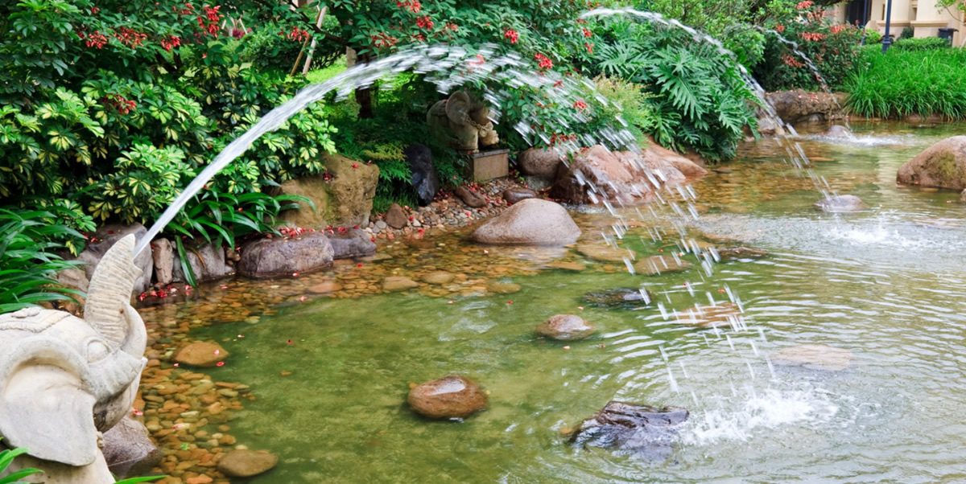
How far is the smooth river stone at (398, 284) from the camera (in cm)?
823.4
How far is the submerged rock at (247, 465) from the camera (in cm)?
485.5
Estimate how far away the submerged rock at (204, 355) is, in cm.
646.9
